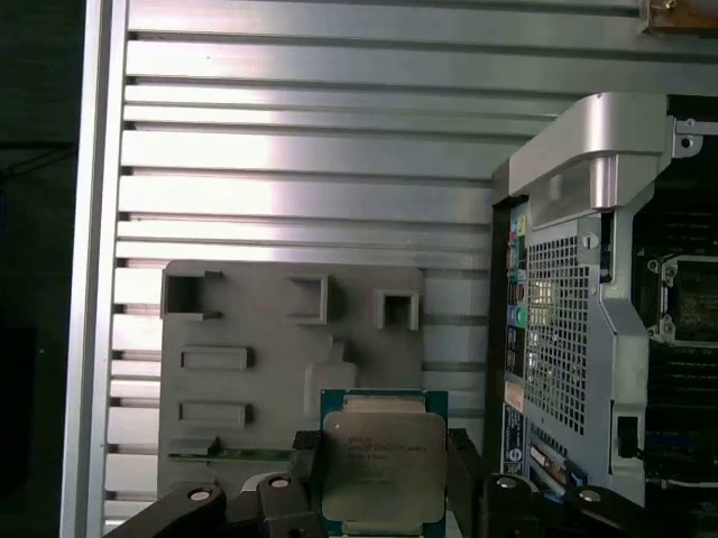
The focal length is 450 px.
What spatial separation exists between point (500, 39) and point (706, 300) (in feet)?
0.920

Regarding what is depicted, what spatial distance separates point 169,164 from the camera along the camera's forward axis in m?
0.384

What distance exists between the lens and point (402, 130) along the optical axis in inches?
15.23

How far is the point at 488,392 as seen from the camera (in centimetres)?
36.5

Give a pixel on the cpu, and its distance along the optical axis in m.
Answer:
(381, 464), 0.151 m

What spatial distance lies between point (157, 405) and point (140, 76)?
28.7 centimetres

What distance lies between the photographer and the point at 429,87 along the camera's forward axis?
38.8 cm

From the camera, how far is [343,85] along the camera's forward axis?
0.388 metres

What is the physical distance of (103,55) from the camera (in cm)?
39.0

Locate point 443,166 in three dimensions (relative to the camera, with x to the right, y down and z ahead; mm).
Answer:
(75, -93, 386)

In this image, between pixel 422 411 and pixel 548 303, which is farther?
pixel 548 303

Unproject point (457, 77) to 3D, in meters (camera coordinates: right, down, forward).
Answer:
(0.088, -0.172, 0.388)

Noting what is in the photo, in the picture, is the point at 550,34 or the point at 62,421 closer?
the point at 550,34

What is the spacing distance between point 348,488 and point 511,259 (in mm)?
251

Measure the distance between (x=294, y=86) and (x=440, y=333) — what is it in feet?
0.816

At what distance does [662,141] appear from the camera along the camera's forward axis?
0.703ft

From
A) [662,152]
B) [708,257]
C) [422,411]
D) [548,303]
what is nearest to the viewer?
[422,411]

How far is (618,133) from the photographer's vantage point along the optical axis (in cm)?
21.4
